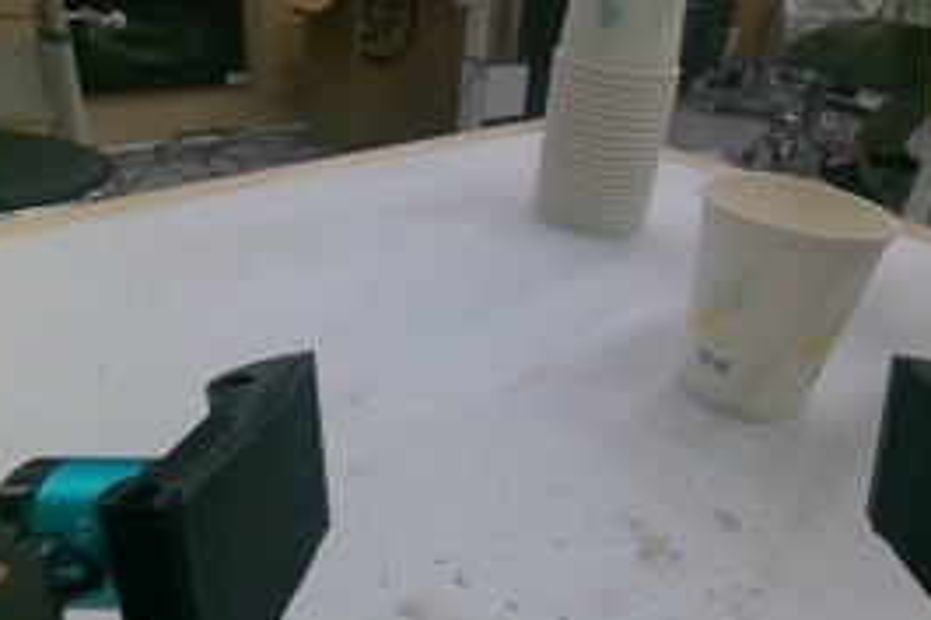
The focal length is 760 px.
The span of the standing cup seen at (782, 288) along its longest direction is 97 millimeters.
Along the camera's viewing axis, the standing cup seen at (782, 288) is 267 millimeters out.
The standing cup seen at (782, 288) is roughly 59 millimeters across.
